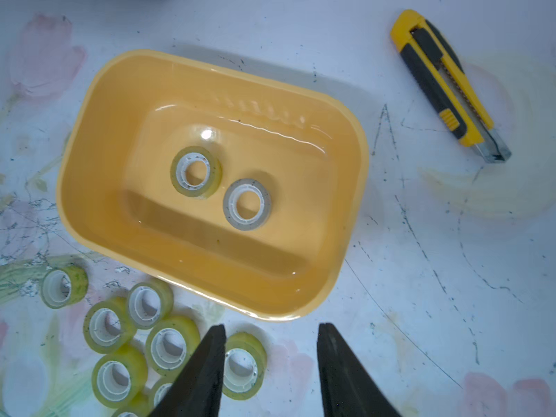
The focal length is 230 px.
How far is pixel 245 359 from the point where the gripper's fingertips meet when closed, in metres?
0.168

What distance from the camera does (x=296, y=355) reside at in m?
0.230

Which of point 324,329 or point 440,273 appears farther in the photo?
point 440,273

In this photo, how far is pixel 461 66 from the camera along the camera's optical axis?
235mm

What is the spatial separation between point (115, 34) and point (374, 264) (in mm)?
386

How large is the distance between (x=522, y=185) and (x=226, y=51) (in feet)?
1.042

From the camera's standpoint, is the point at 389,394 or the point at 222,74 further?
the point at 389,394

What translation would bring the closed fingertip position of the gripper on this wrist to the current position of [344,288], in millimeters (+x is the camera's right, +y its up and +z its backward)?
(67, -23, -134)

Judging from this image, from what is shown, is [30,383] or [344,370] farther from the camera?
[30,383]

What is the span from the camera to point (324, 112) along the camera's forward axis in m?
0.189

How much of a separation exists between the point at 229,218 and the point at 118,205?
12.7 centimetres

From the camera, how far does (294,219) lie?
23.6 centimetres

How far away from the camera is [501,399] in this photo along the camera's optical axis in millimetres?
211

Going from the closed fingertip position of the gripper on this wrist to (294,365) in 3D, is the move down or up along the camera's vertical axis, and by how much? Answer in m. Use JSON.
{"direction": "down", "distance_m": 0.092}

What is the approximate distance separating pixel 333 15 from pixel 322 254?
0.236 metres

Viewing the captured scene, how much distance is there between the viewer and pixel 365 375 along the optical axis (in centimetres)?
7.0

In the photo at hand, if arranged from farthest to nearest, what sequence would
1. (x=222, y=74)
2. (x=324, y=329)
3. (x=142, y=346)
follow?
(x=142, y=346), (x=222, y=74), (x=324, y=329)

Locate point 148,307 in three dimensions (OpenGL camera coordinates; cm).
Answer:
(-13.8, -9.8, -24.5)

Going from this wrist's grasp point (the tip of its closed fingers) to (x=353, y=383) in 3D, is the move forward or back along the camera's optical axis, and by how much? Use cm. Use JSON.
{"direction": "back", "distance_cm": 3.0}

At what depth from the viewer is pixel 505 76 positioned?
0.231m

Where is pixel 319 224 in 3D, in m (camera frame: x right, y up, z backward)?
(0.040, -0.015, -0.233)

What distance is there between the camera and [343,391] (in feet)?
0.225

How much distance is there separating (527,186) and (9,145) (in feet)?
1.863

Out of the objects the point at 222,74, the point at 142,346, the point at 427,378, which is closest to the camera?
the point at 222,74

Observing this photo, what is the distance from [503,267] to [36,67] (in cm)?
55.7

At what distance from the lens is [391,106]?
0.780ft

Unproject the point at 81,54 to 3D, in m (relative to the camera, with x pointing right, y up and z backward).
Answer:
(-0.245, 0.178, -0.277)
